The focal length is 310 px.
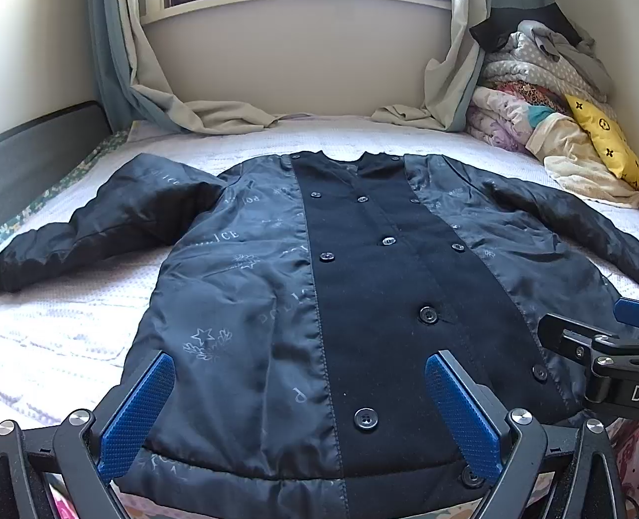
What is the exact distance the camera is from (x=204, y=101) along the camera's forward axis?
91.4cm

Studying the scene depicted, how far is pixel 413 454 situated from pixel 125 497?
0.565 feet

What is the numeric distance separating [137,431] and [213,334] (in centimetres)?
12.6

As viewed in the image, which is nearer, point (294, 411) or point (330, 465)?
point (330, 465)

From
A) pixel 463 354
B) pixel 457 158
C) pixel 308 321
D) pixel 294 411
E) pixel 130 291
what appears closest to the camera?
pixel 294 411

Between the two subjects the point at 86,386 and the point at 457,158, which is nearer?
the point at 86,386

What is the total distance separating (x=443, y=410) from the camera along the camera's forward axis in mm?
96

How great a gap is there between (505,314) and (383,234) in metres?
0.164

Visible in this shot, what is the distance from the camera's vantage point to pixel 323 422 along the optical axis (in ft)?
0.526

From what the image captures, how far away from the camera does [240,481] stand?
127 millimetres

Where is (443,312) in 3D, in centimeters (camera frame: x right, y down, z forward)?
(9.8, 4.1, 22.5)

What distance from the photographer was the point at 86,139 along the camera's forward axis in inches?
31.92

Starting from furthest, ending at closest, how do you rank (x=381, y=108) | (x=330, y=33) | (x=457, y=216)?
(x=381, y=108) → (x=330, y=33) → (x=457, y=216)

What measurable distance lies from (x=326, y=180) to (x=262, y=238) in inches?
8.13

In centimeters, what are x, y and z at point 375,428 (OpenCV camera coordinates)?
(3.4, 9.8, 15.7)

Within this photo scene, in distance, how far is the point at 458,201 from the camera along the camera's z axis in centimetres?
42.0

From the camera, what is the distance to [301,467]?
0.453 feet

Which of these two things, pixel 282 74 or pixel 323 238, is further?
pixel 282 74

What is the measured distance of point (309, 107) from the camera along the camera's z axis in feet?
3.443

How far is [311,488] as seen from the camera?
0.423ft

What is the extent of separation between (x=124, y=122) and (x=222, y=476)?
1293 mm

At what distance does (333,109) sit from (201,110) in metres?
0.480

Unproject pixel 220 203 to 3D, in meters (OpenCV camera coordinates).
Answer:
(-0.123, -0.070, 0.365)
